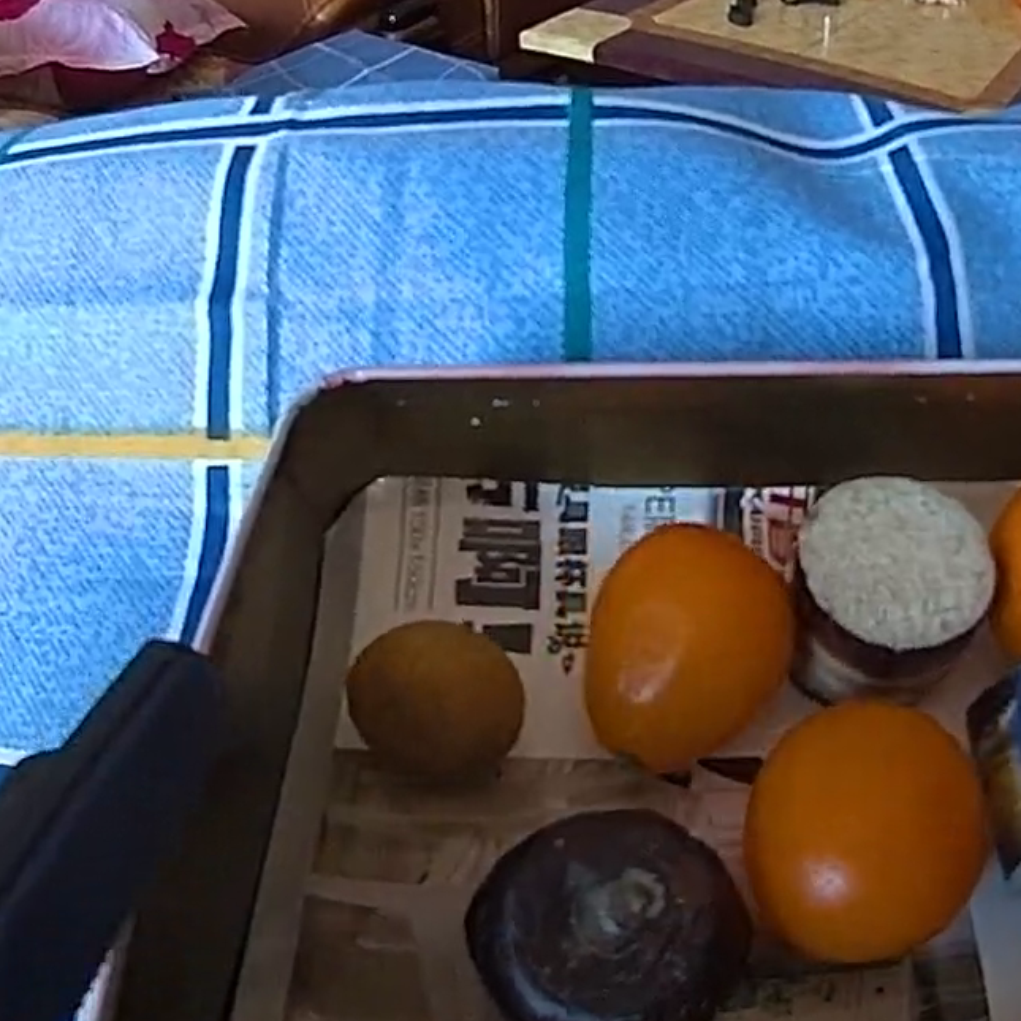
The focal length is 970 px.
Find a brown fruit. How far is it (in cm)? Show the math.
Pixel: (434, 694)
Opposite edges: (354, 660), (514, 740)
Span in pixels = √((514 - 354)² + (740 - 660)²) = 179 px
True span ≈ 2.9 cm
Depth = focal length × true span / span in pixels = 970 × 2.9 / 179 = 15.7 cm
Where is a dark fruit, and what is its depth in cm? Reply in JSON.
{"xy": [610, 929], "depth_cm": 11.1}
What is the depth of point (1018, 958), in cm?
12.1
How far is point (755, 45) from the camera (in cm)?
130.8
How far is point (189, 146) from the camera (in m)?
0.214
